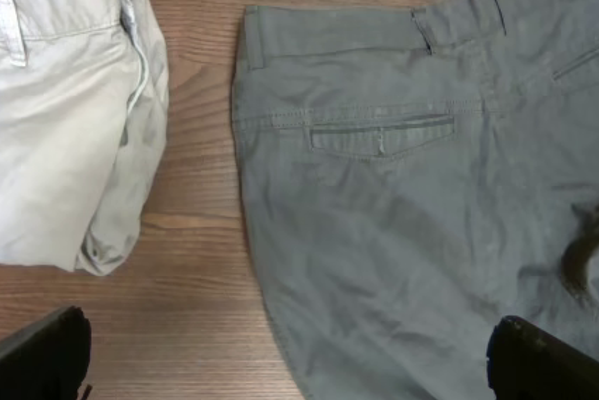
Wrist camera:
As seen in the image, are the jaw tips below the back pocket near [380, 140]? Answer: Yes.
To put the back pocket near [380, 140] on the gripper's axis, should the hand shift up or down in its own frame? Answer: Down.
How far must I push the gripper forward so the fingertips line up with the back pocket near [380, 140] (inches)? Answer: About 12 in.
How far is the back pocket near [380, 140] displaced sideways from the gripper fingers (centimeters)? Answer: 7 cm to the right.
